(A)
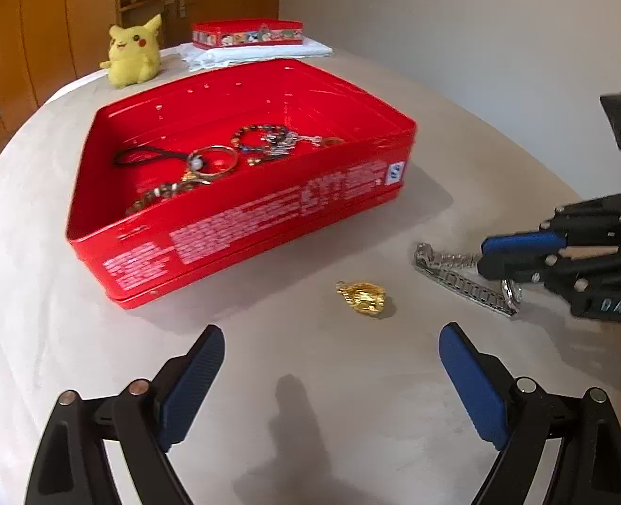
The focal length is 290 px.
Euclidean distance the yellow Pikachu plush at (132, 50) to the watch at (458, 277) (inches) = 27
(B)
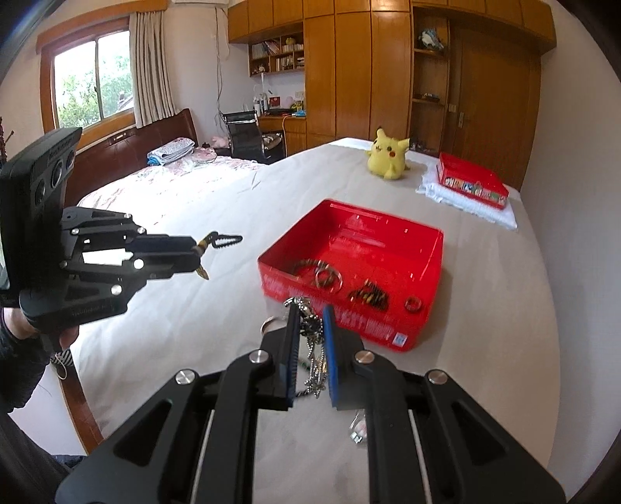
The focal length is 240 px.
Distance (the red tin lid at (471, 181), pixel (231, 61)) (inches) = 131
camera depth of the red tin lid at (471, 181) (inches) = 23
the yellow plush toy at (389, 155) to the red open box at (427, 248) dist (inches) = 15
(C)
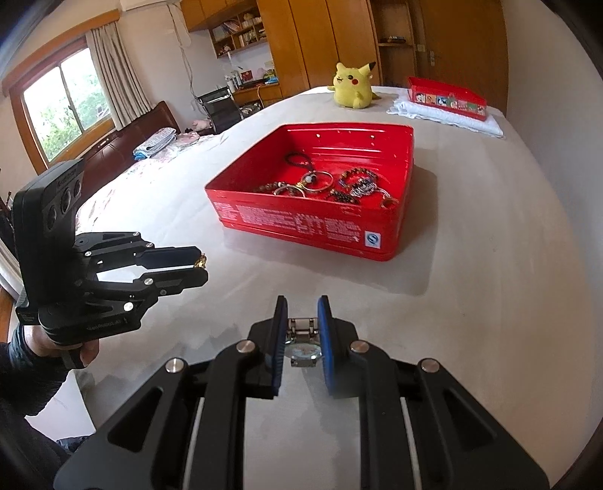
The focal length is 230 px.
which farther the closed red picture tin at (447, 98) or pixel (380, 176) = closed red picture tin at (447, 98)
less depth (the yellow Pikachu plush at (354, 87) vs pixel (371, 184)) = pixel (371, 184)
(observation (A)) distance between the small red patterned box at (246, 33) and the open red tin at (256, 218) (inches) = 24
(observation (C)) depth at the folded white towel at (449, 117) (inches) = 18
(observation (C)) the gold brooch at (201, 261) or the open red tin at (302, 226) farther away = open red tin
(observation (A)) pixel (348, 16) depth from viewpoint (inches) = 49
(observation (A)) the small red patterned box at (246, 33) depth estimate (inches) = 21
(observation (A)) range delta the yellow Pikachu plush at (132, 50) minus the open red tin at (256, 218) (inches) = 9
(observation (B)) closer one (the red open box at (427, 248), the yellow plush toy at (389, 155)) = red open box
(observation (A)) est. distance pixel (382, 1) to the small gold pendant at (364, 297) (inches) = 60
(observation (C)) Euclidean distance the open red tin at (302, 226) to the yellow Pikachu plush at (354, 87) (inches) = 23
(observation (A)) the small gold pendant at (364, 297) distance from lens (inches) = 7
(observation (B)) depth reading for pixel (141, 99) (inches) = 62
